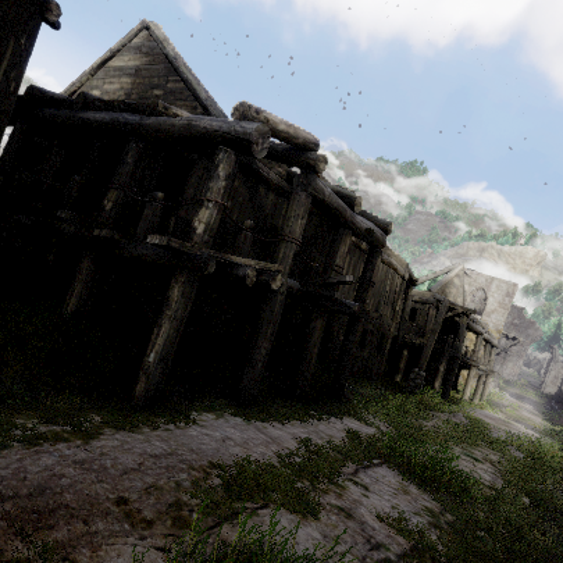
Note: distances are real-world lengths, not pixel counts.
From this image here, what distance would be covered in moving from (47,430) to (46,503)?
125 centimetres

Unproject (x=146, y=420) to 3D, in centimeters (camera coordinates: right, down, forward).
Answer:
(-174, 179, 565)

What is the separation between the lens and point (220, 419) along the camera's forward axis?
6.92m

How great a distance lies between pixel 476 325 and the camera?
28.9m

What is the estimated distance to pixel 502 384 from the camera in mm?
55954

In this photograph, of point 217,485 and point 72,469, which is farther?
point 217,485

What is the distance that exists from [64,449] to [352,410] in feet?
25.0

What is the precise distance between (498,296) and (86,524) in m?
47.7

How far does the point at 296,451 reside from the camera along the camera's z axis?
6.58 metres

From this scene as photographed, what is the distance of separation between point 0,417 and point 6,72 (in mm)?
5439

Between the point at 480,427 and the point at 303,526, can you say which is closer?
the point at 303,526

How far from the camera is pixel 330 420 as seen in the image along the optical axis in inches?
363

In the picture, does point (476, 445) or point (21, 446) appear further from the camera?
point (476, 445)

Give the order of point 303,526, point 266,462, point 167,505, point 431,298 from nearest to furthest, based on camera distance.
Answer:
point 167,505
point 303,526
point 266,462
point 431,298

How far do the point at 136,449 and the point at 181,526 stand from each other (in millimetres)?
1224

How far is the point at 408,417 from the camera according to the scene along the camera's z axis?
1186 centimetres

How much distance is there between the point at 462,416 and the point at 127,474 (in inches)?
684

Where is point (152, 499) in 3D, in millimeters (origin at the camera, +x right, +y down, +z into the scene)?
(-1223, 2059, 4141)

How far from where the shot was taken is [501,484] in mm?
9463

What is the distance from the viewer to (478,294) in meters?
51.1

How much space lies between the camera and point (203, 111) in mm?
11194

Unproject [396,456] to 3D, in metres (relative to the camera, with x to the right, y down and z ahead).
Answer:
(2.04, 3.11, 7.91)

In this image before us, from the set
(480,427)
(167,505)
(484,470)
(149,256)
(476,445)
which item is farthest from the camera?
(480,427)
